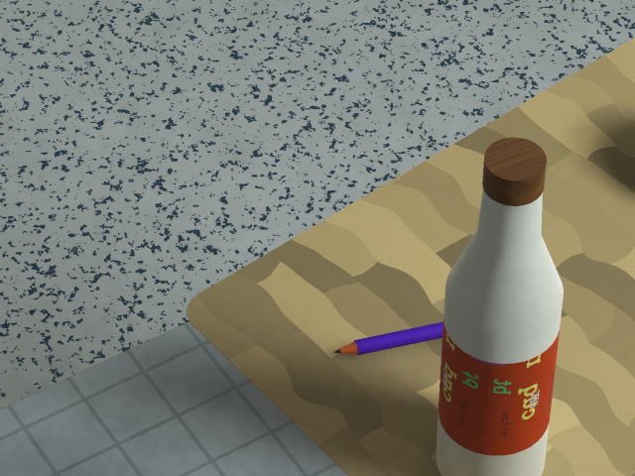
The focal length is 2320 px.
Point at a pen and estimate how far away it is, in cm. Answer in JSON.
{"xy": [394, 339], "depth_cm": 132.8}
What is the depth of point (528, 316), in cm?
115.6
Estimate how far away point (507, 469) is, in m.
1.24
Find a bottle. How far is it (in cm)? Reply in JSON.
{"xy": [501, 327], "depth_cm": 115.7}
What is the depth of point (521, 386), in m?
1.19
